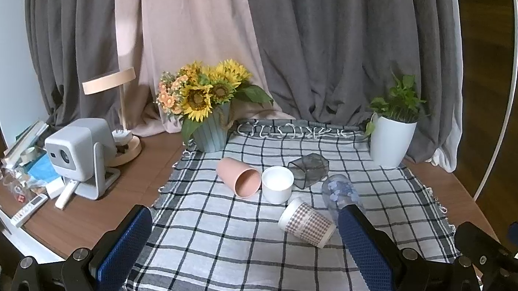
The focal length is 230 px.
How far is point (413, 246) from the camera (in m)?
0.324
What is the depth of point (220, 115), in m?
0.630
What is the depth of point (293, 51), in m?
0.621
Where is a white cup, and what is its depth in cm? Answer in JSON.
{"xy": [277, 185], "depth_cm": 45.3}
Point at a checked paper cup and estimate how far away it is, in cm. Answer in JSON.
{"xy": [306, 222], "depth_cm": 36.5}
